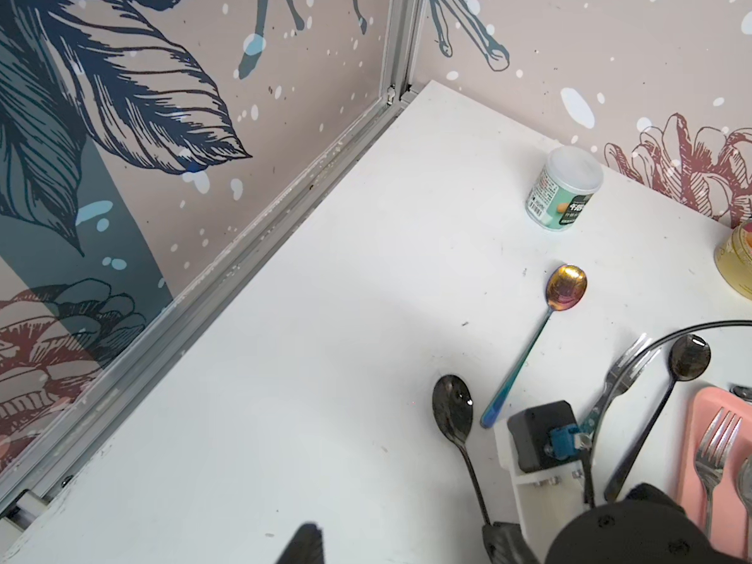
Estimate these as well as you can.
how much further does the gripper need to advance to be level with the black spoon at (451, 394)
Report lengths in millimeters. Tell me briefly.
The black spoon at (451, 394) is 233 mm ahead.
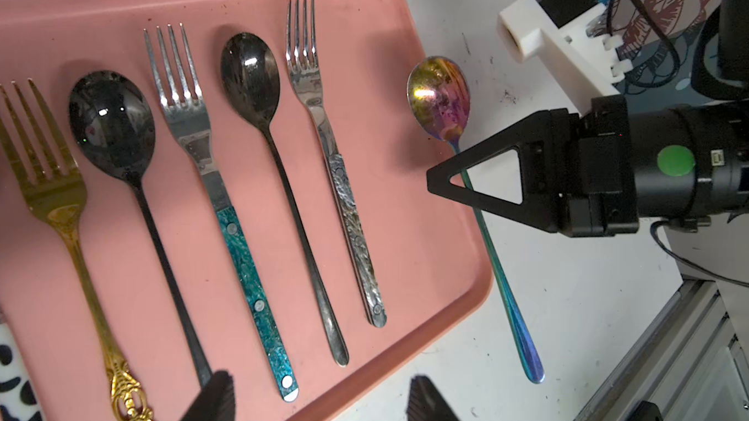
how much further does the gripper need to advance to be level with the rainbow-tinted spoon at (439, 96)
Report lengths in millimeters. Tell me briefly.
The rainbow-tinted spoon at (439, 96) is 185 mm ahead.
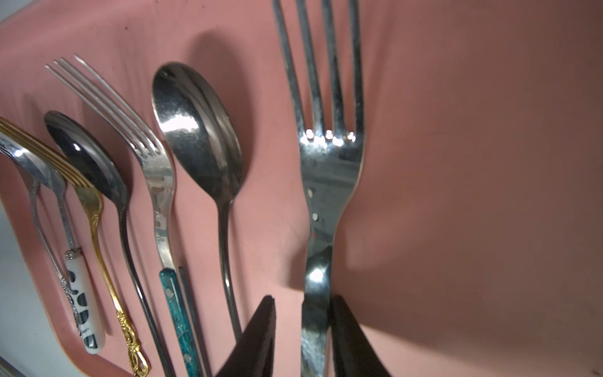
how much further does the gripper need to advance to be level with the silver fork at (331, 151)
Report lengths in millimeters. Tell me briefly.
The silver fork at (331, 151) is 11 mm ahead.
